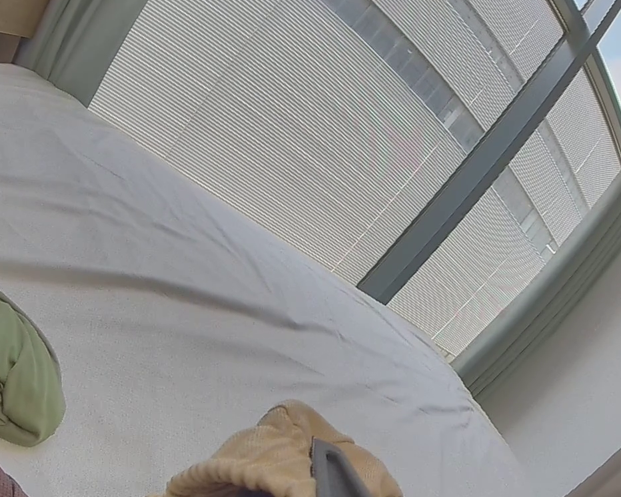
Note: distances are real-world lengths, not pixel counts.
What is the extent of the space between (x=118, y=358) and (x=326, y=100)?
3.699ft

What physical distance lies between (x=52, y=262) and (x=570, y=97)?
80.13 inches

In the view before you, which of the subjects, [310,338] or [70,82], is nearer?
[310,338]

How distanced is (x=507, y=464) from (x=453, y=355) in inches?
38.38

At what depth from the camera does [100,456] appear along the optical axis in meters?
0.23

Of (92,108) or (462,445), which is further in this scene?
(92,108)

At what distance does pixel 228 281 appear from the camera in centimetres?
64.6

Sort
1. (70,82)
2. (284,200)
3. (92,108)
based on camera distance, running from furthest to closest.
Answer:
(284,200)
(92,108)
(70,82)

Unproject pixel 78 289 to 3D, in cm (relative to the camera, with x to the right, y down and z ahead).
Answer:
(-27.1, 4.6, 35.2)

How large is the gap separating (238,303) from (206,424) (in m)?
0.28

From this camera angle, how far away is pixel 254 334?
555 mm

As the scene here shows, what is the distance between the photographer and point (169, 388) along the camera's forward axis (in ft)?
1.12

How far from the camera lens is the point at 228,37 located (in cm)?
102.0

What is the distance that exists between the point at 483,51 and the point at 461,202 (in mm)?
658

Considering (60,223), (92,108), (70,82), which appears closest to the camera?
(60,223)

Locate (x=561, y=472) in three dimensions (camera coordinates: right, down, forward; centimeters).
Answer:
(132.4, 114.3, 135.0)

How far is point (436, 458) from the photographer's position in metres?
0.61

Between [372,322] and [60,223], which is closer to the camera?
[60,223]

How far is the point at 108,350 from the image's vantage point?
1.055 feet

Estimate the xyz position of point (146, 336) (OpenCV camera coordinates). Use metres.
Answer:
(-0.196, 0.105, 0.379)

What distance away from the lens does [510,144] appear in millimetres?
1330

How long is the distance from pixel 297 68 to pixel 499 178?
3.238ft

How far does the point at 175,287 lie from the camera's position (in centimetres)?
50.0
